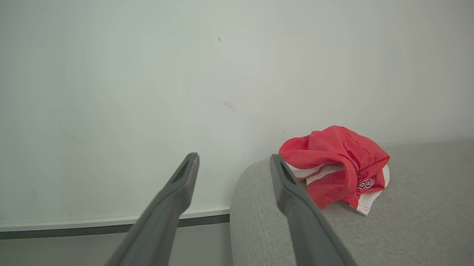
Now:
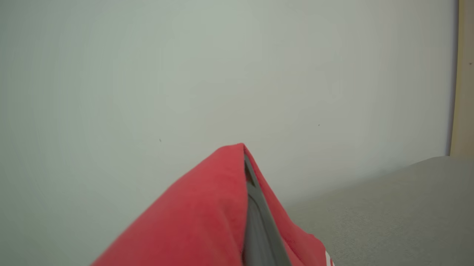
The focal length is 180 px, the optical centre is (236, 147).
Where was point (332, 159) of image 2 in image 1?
[405, 107]
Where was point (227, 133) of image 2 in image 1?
[292, 44]
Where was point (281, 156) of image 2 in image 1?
[348, 91]
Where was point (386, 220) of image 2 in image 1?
out of view
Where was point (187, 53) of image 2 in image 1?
out of view
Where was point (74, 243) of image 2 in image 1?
[101, 148]
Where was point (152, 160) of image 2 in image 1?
[194, 63]
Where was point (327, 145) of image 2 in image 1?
[405, 88]
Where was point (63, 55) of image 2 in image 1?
out of view
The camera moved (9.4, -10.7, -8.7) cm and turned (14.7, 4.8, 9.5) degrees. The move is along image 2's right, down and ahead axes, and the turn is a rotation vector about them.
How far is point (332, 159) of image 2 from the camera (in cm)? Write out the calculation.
Same point in image 1: (405, 107)
Lens distortion: too large to triangulate
Estimated depth ≈ 70.6 cm
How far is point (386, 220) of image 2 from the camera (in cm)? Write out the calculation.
Same point in image 1: out of view, so can't triangulate
Estimated depth ≈ 37.4 cm
